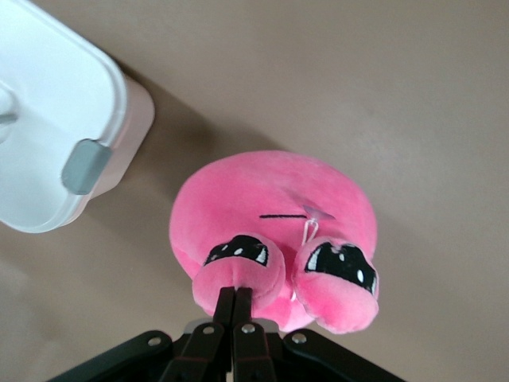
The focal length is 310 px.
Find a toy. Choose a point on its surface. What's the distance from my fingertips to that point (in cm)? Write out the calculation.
Where the fingertips would meet: pixel (236, 304), depth ~ 16.4 cm
Toy: pixel (270, 200), depth ~ 21.7 cm
Forward = object depth - fingertip depth = 21.7 - 16.4 = 5.3 cm
Right of the fingertips ~ 2.1 cm
Down from the fingertips ~ -5.4 cm
Distance = sqrt(forward**2 + right**2 + down**2) = sqrt(5.3**2 + 2.1**2 + (-5.4)**2) = 7.9 cm
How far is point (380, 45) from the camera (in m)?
0.44
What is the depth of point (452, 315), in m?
0.51
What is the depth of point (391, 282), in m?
0.51
